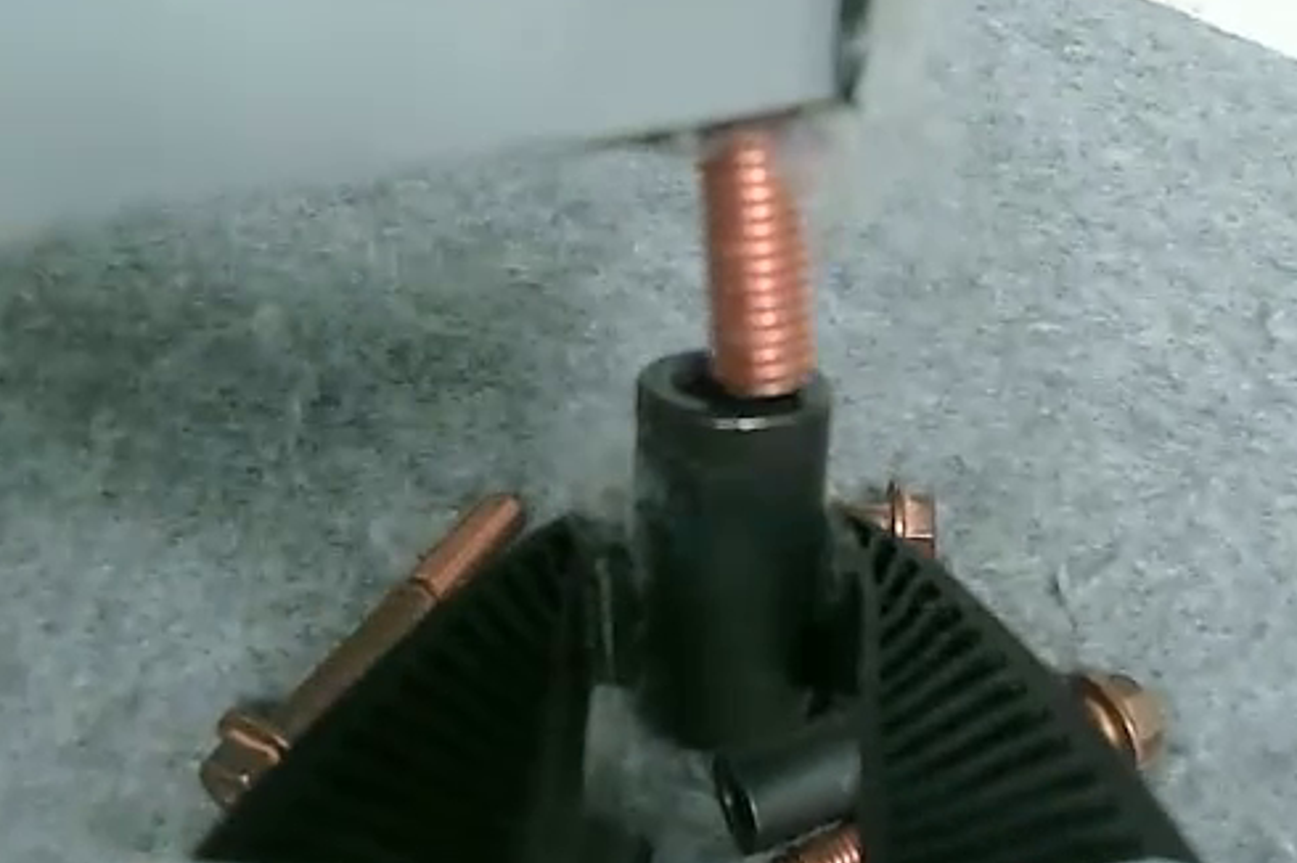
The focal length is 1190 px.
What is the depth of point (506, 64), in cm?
6.9
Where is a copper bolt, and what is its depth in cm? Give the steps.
Position in the image: (258, 739)
Edge pixels: (204, 781), (513, 495)
Span in pixels = √((513 - 204)² + (781 - 495)²) = 421 px
Physical span ≈ 7.2 cm
Distance from the camera = focal length · physical span / span in pixels = 1190 · 7.2 / 421 = 20.4 cm
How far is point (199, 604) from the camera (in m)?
0.219
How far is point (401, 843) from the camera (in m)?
0.081
